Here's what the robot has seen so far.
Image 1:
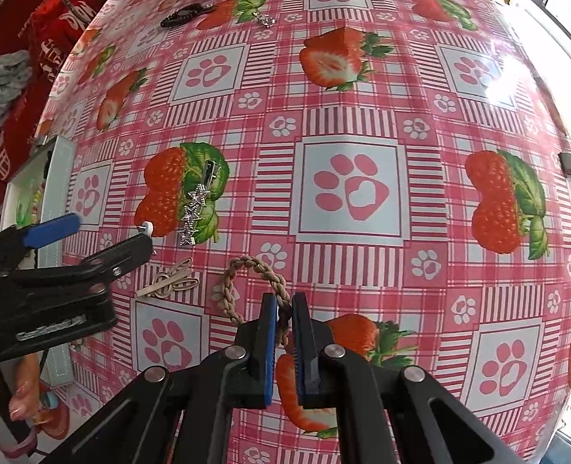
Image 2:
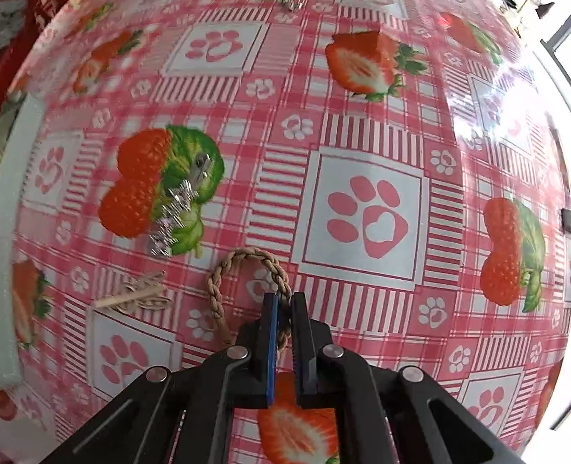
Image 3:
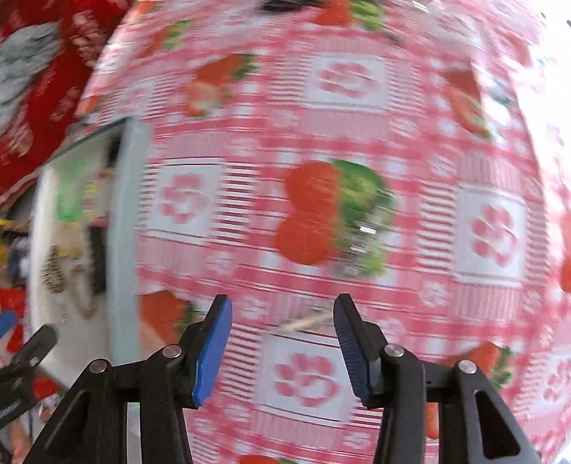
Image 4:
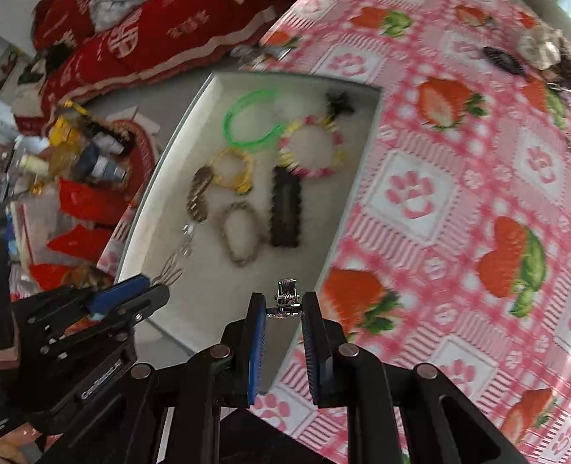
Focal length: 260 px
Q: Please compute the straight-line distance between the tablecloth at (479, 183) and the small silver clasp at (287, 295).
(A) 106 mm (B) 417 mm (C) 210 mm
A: C
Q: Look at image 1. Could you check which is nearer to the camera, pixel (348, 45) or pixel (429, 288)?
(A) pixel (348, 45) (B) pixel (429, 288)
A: B
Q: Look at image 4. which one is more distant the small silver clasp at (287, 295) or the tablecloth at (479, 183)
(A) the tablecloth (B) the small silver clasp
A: A
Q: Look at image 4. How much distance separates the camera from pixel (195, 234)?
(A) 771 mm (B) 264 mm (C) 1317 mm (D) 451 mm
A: B
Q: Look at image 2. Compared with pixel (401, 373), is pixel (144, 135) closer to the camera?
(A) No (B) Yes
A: A
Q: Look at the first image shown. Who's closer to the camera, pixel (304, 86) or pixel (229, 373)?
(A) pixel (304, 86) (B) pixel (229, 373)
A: B
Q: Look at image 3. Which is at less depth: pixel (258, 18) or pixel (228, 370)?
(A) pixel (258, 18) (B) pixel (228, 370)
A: B
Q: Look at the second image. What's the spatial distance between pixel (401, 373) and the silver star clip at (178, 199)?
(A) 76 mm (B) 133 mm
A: B
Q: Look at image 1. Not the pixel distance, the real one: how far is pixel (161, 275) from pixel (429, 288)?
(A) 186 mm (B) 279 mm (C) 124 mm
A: A
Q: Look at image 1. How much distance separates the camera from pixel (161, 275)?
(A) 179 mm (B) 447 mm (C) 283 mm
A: A
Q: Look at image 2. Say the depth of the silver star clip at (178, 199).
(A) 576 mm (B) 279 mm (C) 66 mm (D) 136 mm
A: D
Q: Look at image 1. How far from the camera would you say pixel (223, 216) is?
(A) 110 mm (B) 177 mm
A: B
